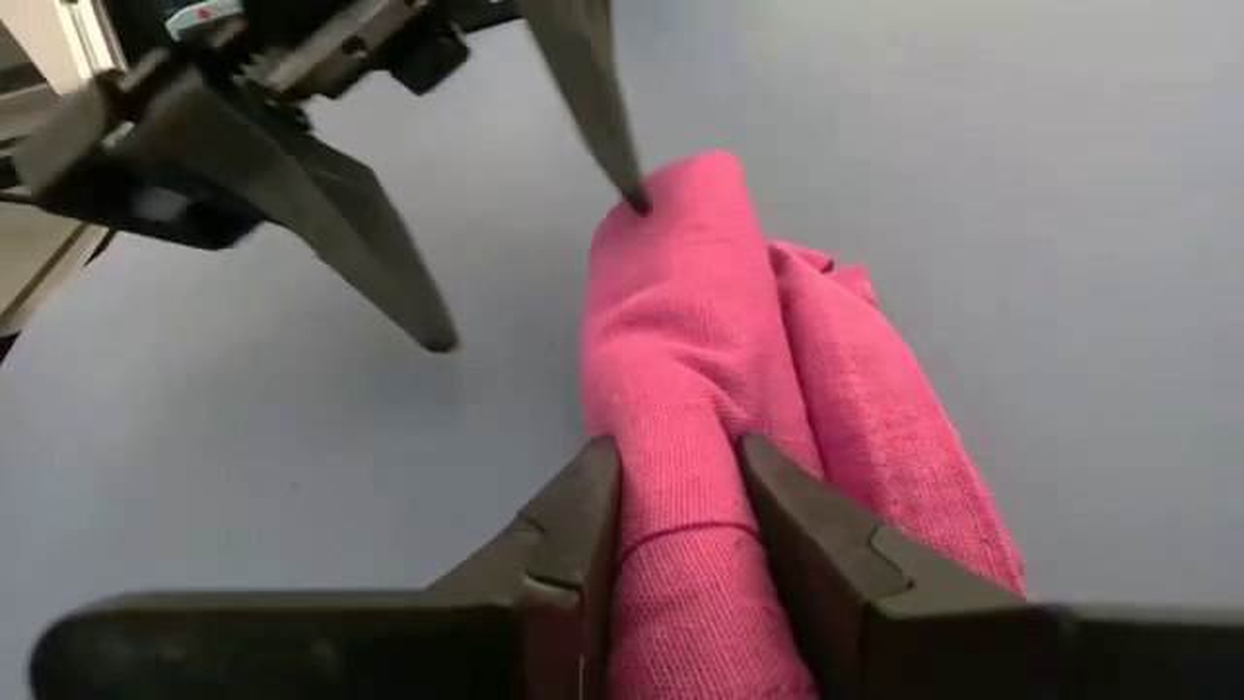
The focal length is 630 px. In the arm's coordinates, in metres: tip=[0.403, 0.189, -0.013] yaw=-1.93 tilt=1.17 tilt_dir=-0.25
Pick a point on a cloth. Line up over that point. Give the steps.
Cloth: pixel (741, 339)
Going straight down, the gripper lands at: (685, 459)
Error right in the picture ≈ 0.013 m
Error up in the picture ≈ 0.013 m
Picture right, in the arm's axes = (cos(yaw), sin(yaw)) = (cos(-1.93), sin(-1.93)) = (-0.352, -0.936)
Picture up, in the arm's axes = (-sin(yaw), cos(yaw)) = (0.936, -0.352)
Move = error right · picture right + error up · picture up = 0.013 · (-0.352, -0.936) + 0.013 · (0.936, -0.352) = (0.008, -0.017) m
Goal = tip + move = (0.403, 0.189) + (0.008, -0.017) = (0.411, 0.172) m
Length of the move = √(0.008² + (-0.017)²) = 0.019 m
Lined up before the move (within 0.02 m)? 0.019 < 0.02, so yes
